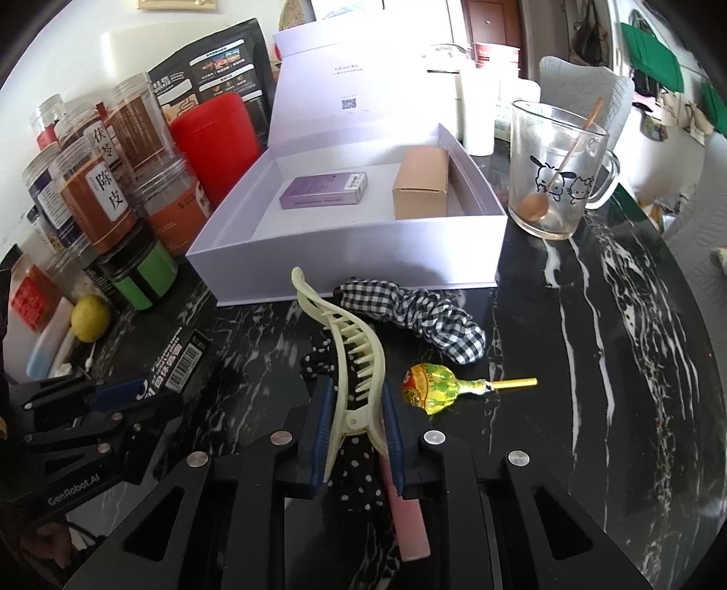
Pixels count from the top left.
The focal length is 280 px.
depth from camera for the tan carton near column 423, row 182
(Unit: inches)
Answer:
8.2in
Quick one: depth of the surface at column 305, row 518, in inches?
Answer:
4.5in
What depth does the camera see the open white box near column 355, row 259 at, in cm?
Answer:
17.5cm
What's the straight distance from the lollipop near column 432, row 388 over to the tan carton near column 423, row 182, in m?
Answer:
0.166m
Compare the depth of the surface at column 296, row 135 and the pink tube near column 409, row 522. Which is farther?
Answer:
the surface at column 296, row 135
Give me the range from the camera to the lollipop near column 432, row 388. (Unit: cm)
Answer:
12.4cm
